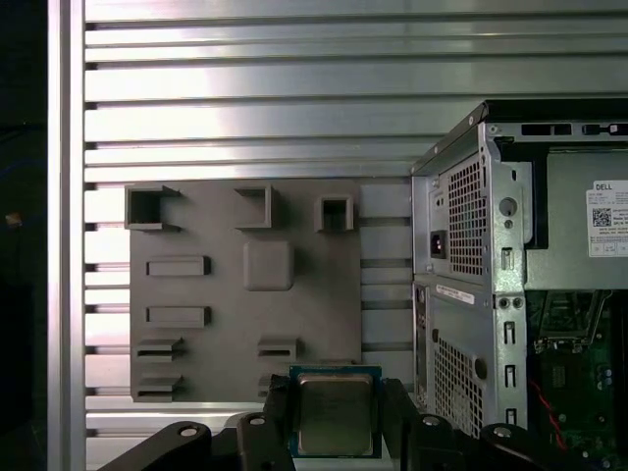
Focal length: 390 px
<question>How far from the cpu at pixel [336, 412] is the grey fixture plate at pixel [226, 294] in cm?</question>
<answer>23.3 centimetres</answer>
<question>Estimate, in the real 3D scene, the distance from the spot at pixel [410, 244] to the spot at pixel [528, 454]. (in cm)</question>
<answer>28.3 centimetres</answer>
<question>Can you tell me which is farther away, the grey fixture plate at pixel [226, 294] or the cpu at pixel [336, 412]?</question>
<answer>The grey fixture plate</answer>
